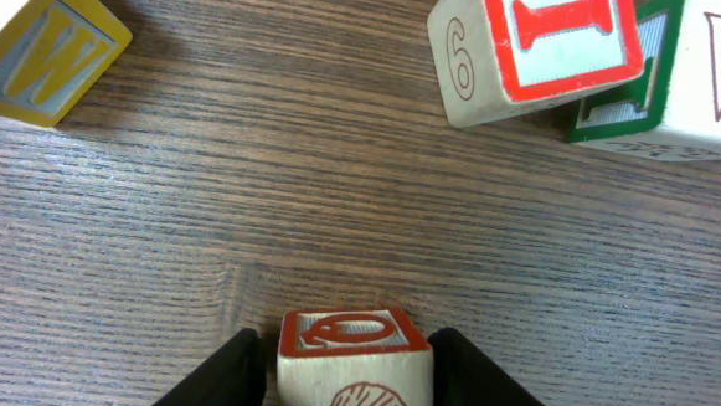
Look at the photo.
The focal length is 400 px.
Query: If the image were flipped vertically, which would be further left, the pale wooden cube located at column 354, row 379 or the green-trimmed cube located at column 686, row 88?
[A] the green-trimmed cube [B] the pale wooden cube
Result: B
Query: To crop the green-trimmed cube located at column 686, row 88 out of the photo while keeping the pale wooden cube located at column 354, row 379, which edge should you trim from: bottom or top?
[A] bottom [B] top
Result: B
